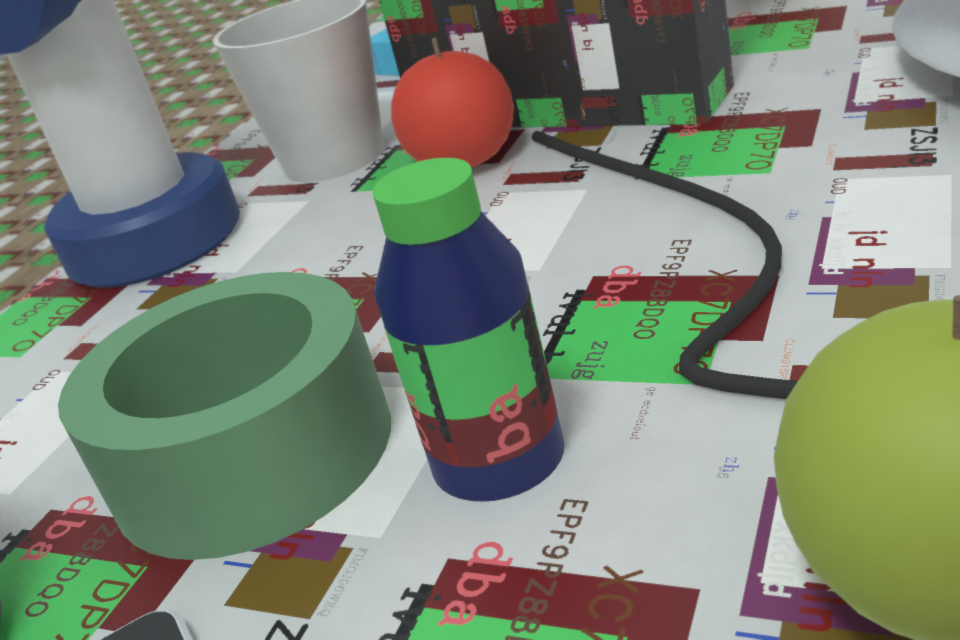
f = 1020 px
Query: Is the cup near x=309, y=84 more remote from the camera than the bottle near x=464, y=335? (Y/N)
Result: Y
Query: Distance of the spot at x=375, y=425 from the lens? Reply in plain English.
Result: I'd say 36.4 centimetres.
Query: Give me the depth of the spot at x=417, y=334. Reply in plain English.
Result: Approximately 30.3 centimetres.
